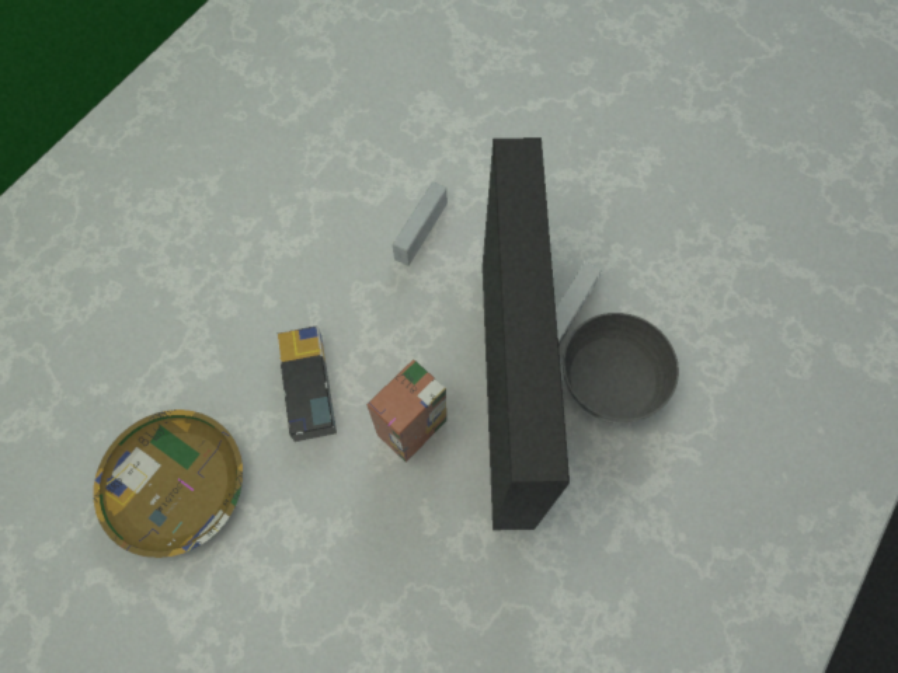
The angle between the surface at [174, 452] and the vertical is 90°.
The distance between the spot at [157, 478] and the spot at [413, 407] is 17 cm.
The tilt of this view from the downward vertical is 23°.
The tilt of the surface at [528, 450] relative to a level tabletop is 0°.
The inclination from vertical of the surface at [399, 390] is 90°.
